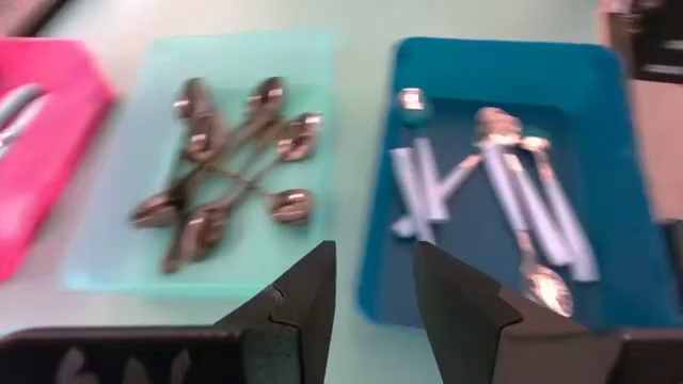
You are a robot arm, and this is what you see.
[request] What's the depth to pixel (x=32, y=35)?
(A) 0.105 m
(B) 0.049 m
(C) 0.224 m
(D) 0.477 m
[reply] (D) 0.477 m
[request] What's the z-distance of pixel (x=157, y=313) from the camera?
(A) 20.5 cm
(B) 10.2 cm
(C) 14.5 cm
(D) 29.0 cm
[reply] (D) 29.0 cm
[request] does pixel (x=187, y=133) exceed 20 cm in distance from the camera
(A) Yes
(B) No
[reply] (A) Yes
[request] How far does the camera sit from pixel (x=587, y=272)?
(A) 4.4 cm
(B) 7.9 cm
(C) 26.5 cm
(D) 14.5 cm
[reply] (C) 26.5 cm
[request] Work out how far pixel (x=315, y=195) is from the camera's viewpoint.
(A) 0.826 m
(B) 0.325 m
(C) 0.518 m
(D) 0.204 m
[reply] (B) 0.325 m
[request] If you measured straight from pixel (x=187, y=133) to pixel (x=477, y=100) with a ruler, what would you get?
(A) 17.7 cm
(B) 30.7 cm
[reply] (B) 30.7 cm
